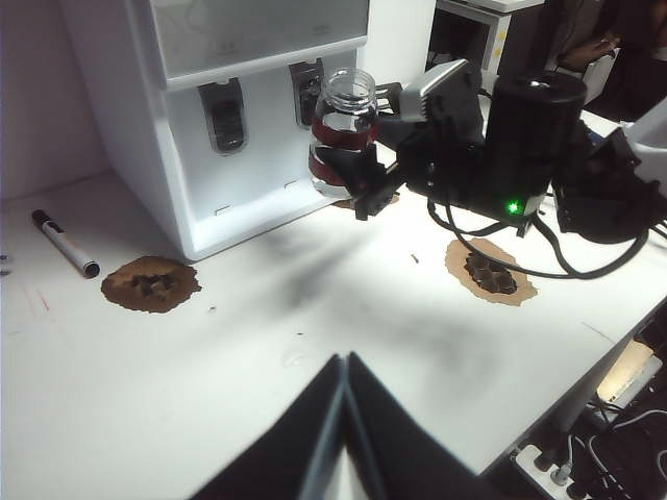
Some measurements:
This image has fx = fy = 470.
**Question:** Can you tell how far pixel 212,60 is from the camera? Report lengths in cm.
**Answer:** 42.2 centimetres

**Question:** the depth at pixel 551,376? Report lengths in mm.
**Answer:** 466 millimetres

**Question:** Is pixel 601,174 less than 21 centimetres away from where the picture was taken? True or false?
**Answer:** False

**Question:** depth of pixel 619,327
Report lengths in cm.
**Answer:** 51.5 centimetres

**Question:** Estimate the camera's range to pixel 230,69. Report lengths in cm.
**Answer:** 43.5 centimetres

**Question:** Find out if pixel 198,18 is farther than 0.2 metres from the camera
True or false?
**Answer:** True

